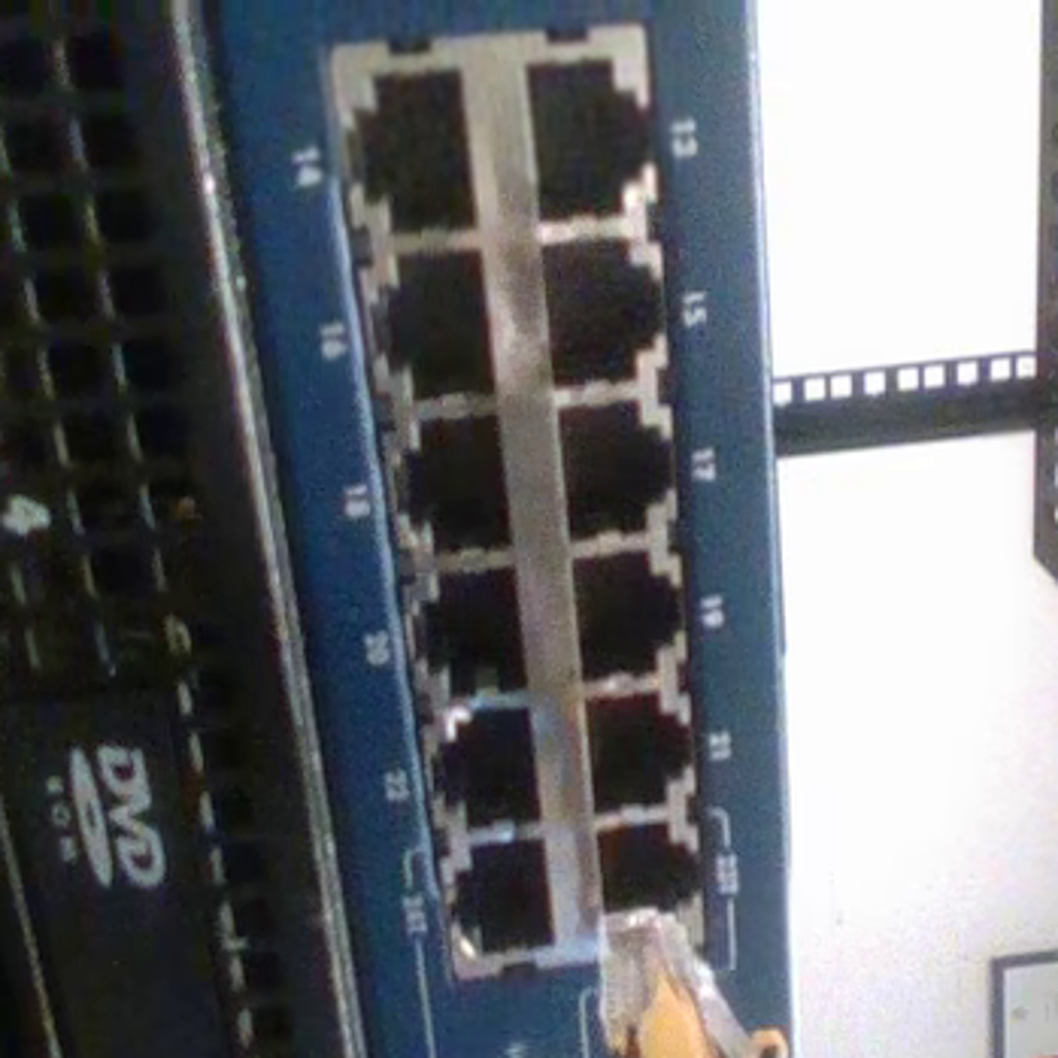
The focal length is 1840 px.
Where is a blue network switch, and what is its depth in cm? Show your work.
Pixel: (498, 198)
Edge pixels: (302, 596), (774, 574)
Size in the image = sqrt((774 - 302)**2 + (596 - 574)**2) = 473 px
True size ~ 4.2 cm
Distance = focal length * true size / size in the image = 1840 * 4.2 / 473 = 16.3 cm
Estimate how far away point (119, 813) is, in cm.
15.7
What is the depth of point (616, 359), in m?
0.159
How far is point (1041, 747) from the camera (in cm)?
352.7
